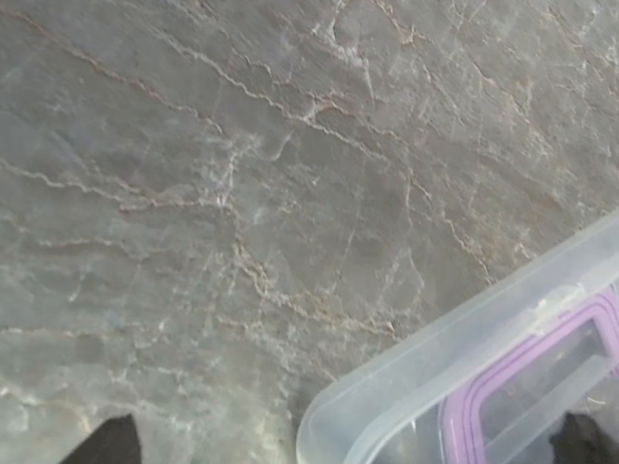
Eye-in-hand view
(1) Estimate depth: point x=613, y=158. [m] Leave out the unit.
Solution: 0.271
(2) Tell me which of point x=36, y=106 and point x=476, y=2 is more distant from the lens.
Solution: point x=476, y=2
(3) Point x=543, y=343 or point x=370, y=348: which one is farther away from the camera?
Solution: point x=543, y=343
(4) Need depth of point x=76, y=321 from the camera. [m] Leave out the unit.
Solution: 0.158
(5) Could you check if point x=58, y=12 is closer to the camera than 0.3 m?
Solution: Yes
(6) Can you estimate how far point x=76, y=321 is from point x=58, y=12, in m? Leave out the unit.
Solution: 0.088
(7) Give the 3D distance separating point x=370, y=348 and point x=36, y=106. [m] Leave out the unit.
Solution: 0.143
(8) Determine the distance from point x=613, y=158 to point x=476, y=2. [m] Leave out the unit.
Solution: 0.123
